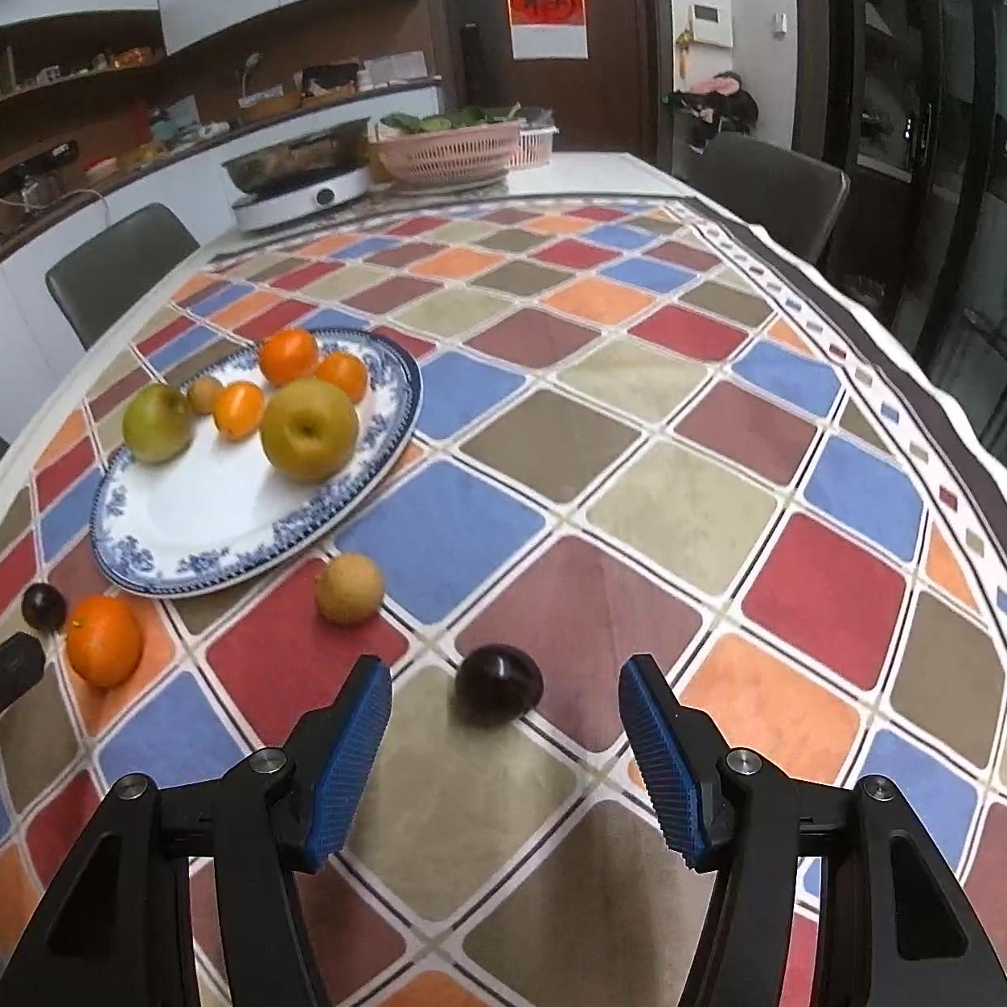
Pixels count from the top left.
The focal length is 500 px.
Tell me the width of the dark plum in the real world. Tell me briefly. Looks like 28 mm.
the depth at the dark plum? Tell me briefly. It's about 141 mm away.
